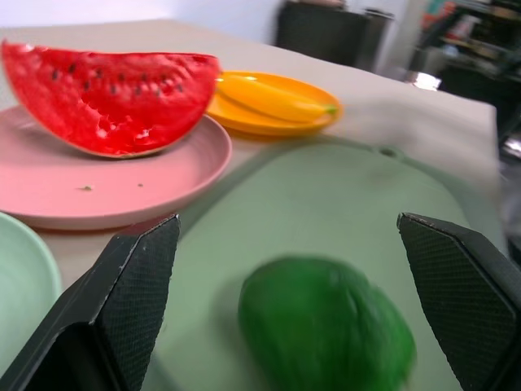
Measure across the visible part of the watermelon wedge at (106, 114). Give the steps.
Real size ≈ 7.7 cm
Edges: (104, 155), (111, 54)
Size in pixels = sqrt((111 - 104)^2 + (155 - 54)^2) = 101 px
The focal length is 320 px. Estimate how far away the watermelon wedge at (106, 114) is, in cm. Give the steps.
Distance = focal length * real size / size in pixels = 320 * 7.7 / 101 = 24.4 cm
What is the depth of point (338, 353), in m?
0.101
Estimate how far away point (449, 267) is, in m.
0.073
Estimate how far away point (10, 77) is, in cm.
22.0
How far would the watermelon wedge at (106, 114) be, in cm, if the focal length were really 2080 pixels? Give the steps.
Distance = focal length * real size / size in pixels = 2080 * 7.7 / 101 = 158.6 cm
